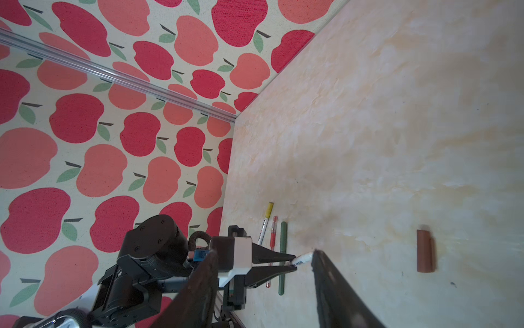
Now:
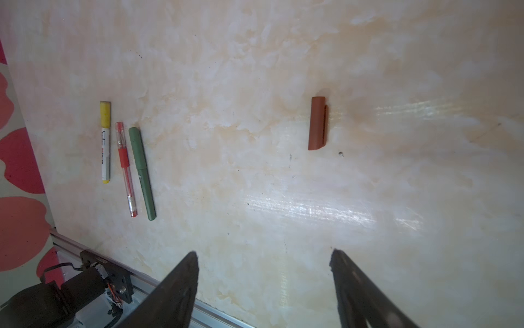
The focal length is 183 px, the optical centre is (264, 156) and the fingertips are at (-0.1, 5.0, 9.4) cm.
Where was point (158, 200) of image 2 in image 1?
[288, 279]
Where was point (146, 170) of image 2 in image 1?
[284, 253]
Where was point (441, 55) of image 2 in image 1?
out of view
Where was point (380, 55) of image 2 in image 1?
[475, 209]
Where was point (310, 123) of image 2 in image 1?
[418, 249]
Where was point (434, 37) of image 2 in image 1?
out of view
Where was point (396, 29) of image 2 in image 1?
[485, 194]
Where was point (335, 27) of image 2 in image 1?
[432, 185]
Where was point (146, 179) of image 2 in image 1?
[283, 260]
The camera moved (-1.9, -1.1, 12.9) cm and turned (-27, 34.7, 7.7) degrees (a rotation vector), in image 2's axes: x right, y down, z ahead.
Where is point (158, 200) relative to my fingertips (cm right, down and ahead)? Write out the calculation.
Same point in image 1: (288, 279)
Lens distortion: small, but non-square pixels can throw off triangulation
Depth by eye ~ 28.8 cm
Right of the camera ~ -16.7 cm
Down from the camera ~ 6.5 cm
From the fingertips = (right, down, depth) - fingertips = (-16.7, 6.5, 28.8) - (-0.1, 5.0, 9.4) = (-16.6, 1.5, 19.4) cm
Between the fingers? no
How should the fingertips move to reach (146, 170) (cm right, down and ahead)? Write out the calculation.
Same point in image 1: (284, 253)
Lens distortion: small
Without the rotation = (284, 253) rotated by (27, -34.7, -7.7) degrees = (175, 166)
Shift in x = 175 - 146 = 29 px
Pixels from centre = 175 - 264 = -89 px
Depth = (focal length * move right - pixels from centre * move ahead) / shift = (183 * (-1.9) - (-89) * 12.9) / 29 = (-347.7 - (-1148.1)) / 29 = 800.4 / 29 = 27.6 cm
Right of the camera = (x - centre x) * depth / focal length = (146 - 264) * 27.6 / 183 = -17.8 cm
Down from the camera = (y - centre y) * depth / focal length = (170 - 156) * 27.6 / 183 = 2.1 cm
From the fingertips = (right, down, depth) - fingertips = (-17.8, 2.1, 27.6) - (-0.1, 5.0, 9.4) = (-17.7, -2.9, 18.2) cm
Between the fingers? no
